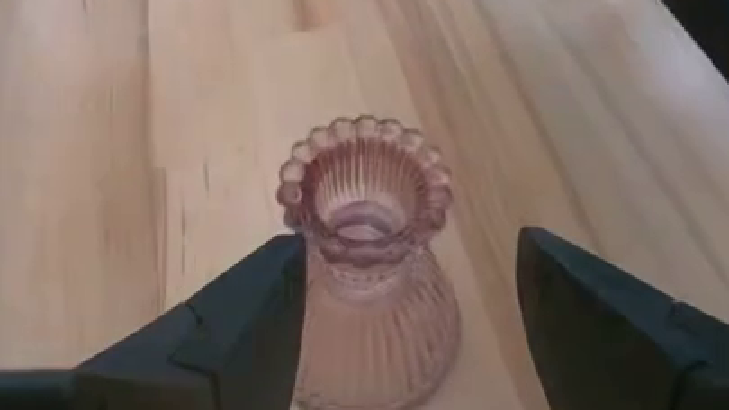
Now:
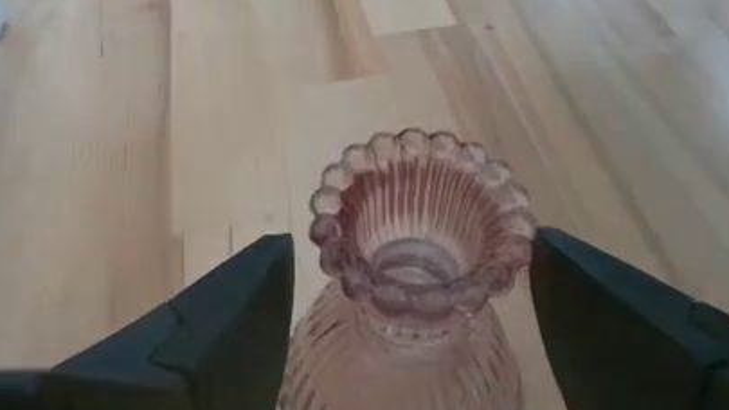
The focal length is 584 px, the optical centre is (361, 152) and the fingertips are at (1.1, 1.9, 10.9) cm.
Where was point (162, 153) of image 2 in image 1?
[145, 98]
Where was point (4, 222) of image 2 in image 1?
[5, 160]
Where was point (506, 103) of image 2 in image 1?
[447, 53]
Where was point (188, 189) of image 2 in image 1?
[168, 130]
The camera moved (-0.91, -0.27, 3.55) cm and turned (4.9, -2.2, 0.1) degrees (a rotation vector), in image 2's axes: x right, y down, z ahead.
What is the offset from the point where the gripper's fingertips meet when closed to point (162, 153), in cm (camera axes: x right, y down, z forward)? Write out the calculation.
Match in image 1: (145, 98)
Lens distortion: small
With the camera's turn undone = (145, 98) rotated by (-4.9, 2.2, -0.1) degrees = (171, 149)
Parallax in x = 171 - 162 = 9 px, too small to triangulate
Estimated depth: about 22.6 cm
Right of the camera = (x - centre x) * depth / focal length = (162 - 361) * 22.6 / 584 = -7.7 cm
Down from the camera = (y - centre y) * depth / focal length = (153 - 152) * 22.6 / 584 = 0.0 cm
From the fingertips = (right, down, depth) - fingertips = (-7.7, 0.0, 22.6) - (1.1, 1.9, 10.9) = (-8.8, -1.9, 11.7) cm
Between the fingers? no
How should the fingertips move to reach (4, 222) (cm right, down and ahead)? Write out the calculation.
Match in image 1: (5, 160)
Lens distortion: small
With the camera's turn undone = (5, 160) rotated by (-4.9, 2.2, -0.1) degrees = (34, 210)
Parallax in x = 34 - 4 = 30 px
Pixels from centre = 34 - 361 = -327 px
Depth = (focal length * move right - pixels from centre * move ahead) / parallax = (584 * (-0.91) - (-327) * 3.55) / 30 = (-531.44 - (-1160.85)) / 30 = 629.41 / 30 = 21.0 cm
Right of the camera: about -13.0 cm
Down from the camera: about 2.5 cm
From the fingertips = (right, down, depth) - fingertips = (-13.0, 2.5, 21.0) - (1.1, 1.9, 10.9) = (-14.1, 0.6, 10.1) cm
Between the fingers? no
